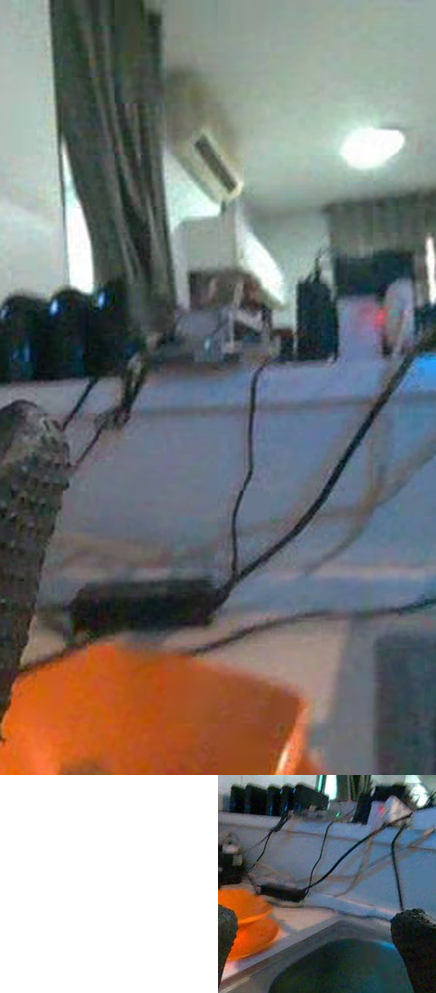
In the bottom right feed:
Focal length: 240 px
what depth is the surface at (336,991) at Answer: about 52.6 cm
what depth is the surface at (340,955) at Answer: about 51.8 cm
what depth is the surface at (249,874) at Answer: about 82.4 cm
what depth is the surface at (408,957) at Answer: about 9.2 cm
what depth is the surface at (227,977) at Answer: about 32.1 cm
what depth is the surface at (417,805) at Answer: about 63.6 cm
